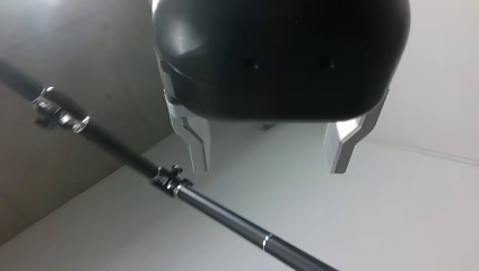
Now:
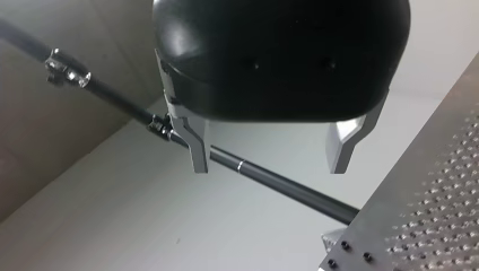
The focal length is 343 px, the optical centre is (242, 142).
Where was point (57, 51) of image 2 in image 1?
[50, 89]
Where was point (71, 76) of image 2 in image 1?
[65, 119]
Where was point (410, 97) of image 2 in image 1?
[433, 155]
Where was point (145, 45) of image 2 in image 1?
[151, 86]
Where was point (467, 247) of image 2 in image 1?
out of view
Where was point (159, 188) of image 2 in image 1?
[155, 240]
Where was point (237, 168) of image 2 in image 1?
[262, 244]
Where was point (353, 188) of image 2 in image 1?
[376, 255]
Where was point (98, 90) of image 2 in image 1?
[95, 136]
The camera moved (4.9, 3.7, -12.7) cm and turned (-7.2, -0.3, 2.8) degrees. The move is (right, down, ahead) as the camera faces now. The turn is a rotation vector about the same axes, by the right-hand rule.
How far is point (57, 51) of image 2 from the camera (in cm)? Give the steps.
Same point in image 1: (50, 89)
Lens distortion: small
With the camera's turn undone = (50, 89) rotated by (7.2, 0.3, -2.8) degrees = (44, 54)
Parallax in x = 44 - 57 = -13 px
Pixels from centre = 44 - 242 = -198 px
Depth = (focal length * move right - pixels from centre * move ahead) / parallax = (343 * 4.9 - (-198) * (-12.7)) / (-13) = (1680.7 - 2514.6) / (-13) = -833.9 / (-13) = 64.1 cm
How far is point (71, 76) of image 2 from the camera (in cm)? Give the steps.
Same point in image 1: (65, 119)
Lens distortion: small
With the camera's turn undone = (65, 119) rotated by (7.2, 0.3, -2.8) degrees = (63, 84)
Parallax in x = 63 - 71 = -8 px, too small to triangulate
Estimated depth: about 66.0 cm
